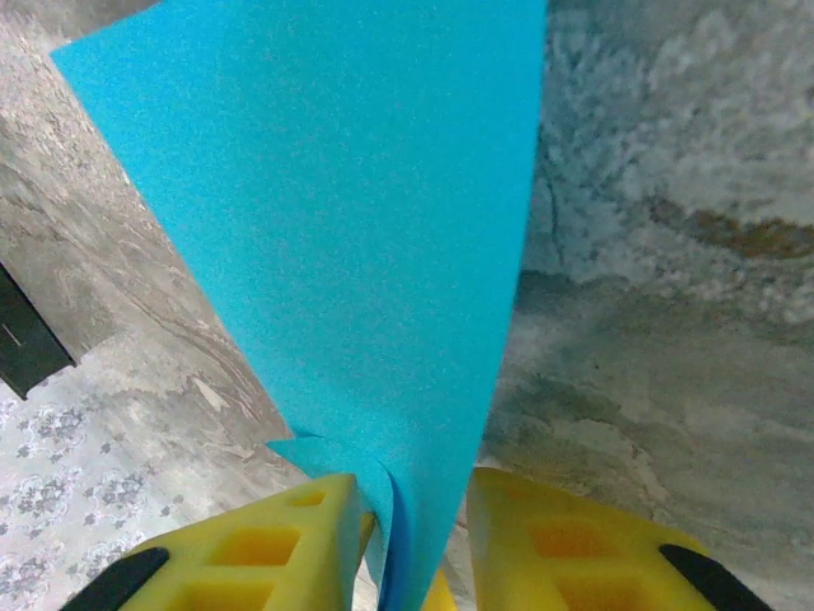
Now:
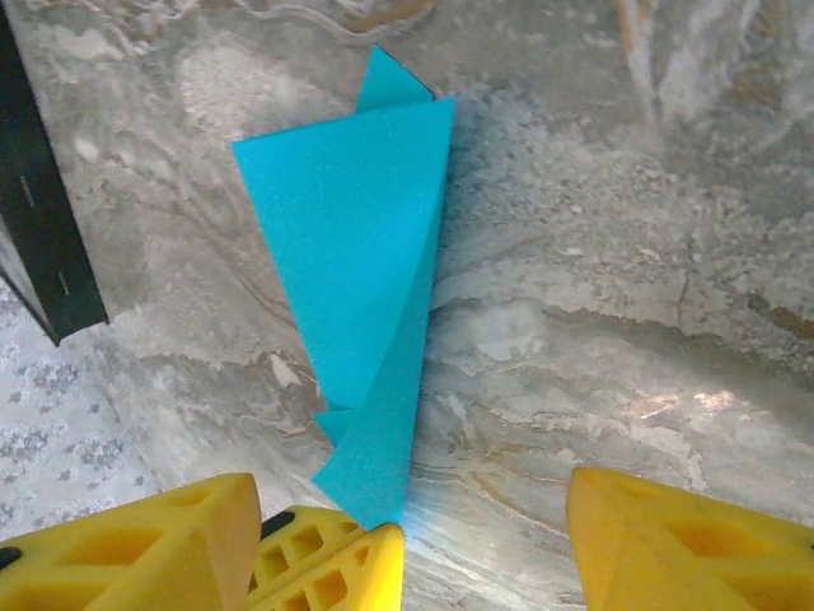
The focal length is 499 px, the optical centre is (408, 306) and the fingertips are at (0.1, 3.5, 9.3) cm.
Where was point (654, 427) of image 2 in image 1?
[578, 420]
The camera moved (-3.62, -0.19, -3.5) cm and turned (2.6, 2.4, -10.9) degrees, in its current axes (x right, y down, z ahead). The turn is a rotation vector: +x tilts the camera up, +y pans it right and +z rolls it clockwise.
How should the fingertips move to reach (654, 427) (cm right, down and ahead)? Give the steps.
Match in image 1: (578, 420)
Lens distortion: small
Corrected for the turn = (578, 420) rotated by (-2.6, -2.4, 10.9) degrees = (530, 471)
Shift in x = 530 − 654 = -124 px
Pixels from centre = 530 − 408 = 122 px
Depth = (focal length × move right − pixels from centre × move ahead) / shift = (499 × (-3.62) − 122 × (-3.5)) / (-124) = (-1806.38 − (-427)) / (-124) = -1379.38 / (-124) = 11.1 cm
Right of the camera = (x − centre x) × depth / focal length = (654 − 408) × 11.1 / 499 = 5.5 cm
Down from the camera = (y − centre y) × depth / focal length = (427 − 306) × 11.1 / 499 = 2.7 cm
Offset = (right, down, depth) − fingertips = (5.5, 2.7, 11.1) − (0.1, 3.5, 9.3) = (5.4, -0.8, 1.8) cm
Is that point where the fingertips would close? no
